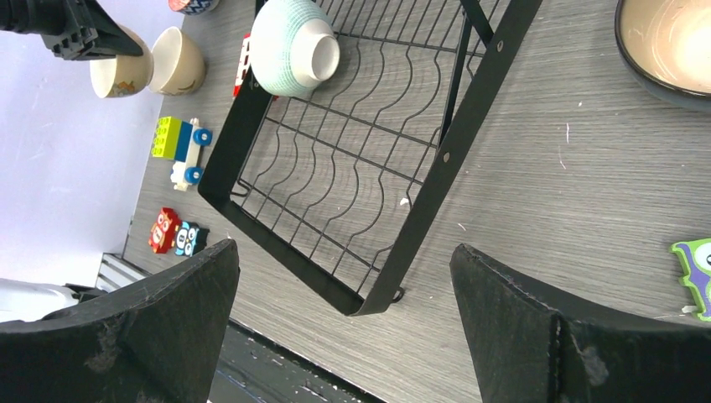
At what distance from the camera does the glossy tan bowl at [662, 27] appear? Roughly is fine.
The glossy tan bowl at [662, 27] appears at a camera distance of 24 cm.

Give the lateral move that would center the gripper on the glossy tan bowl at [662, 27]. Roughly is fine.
Centering the tool tip on the glossy tan bowl at [662, 27] calls for a sideways translation of 21 cm to the right.

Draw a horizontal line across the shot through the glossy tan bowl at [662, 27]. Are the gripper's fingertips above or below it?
The gripper's fingertips appear below the glossy tan bowl at [662, 27] in the shot.

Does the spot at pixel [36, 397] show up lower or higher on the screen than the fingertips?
The spot at pixel [36, 397] is lower in the frame.

